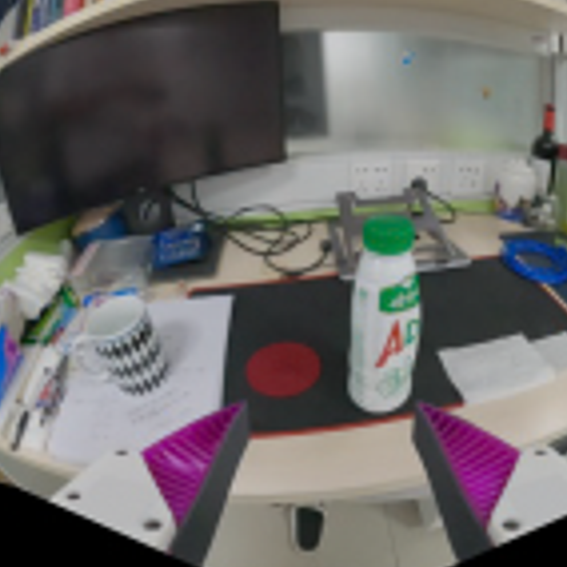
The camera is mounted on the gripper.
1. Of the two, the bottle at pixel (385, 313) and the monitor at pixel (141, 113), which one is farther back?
The monitor
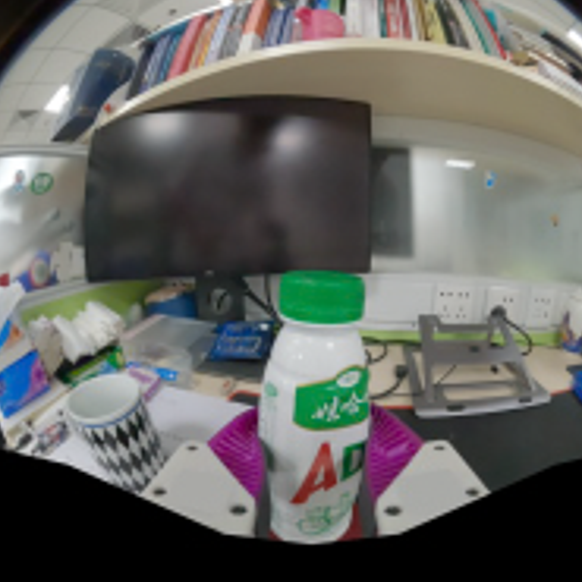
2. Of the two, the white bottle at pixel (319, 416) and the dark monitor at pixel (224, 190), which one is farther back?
The dark monitor
